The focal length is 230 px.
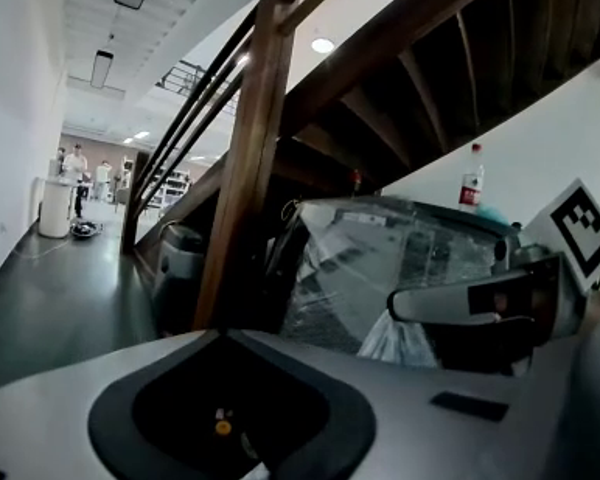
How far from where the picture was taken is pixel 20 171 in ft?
3.484

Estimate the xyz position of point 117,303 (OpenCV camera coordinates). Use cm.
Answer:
(-130.5, 52.0, 136.2)

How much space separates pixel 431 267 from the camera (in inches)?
21.37

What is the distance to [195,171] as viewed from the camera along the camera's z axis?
16.465 ft

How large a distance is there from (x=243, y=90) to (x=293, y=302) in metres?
0.911

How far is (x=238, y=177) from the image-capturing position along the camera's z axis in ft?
2.986

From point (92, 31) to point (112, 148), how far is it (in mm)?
4351

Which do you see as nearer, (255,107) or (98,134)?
(255,107)

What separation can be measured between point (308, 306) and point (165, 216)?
1581mm

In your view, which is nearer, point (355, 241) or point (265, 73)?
point (355, 241)

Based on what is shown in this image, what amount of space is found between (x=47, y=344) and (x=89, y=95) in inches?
166.60

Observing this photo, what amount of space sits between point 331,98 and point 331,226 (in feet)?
1.713

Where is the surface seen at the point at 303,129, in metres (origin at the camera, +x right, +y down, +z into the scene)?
(0.039, -0.517, 1.064)

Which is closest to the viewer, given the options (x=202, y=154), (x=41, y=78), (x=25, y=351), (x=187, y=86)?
(x=25, y=351)

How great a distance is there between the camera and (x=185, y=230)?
133.6 cm

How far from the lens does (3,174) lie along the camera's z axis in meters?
0.725

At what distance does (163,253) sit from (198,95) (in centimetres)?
113.1

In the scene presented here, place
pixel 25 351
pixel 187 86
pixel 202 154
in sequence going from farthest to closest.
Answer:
1. pixel 202 154
2. pixel 187 86
3. pixel 25 351

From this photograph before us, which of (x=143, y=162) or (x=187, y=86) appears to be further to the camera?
(x=187, y=86)

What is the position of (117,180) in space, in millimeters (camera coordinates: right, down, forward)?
(-4861, -1597, 4913)

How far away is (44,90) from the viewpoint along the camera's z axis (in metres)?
1.134

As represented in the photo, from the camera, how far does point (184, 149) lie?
4.594 ft

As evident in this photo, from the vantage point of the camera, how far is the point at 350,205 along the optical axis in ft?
2.177
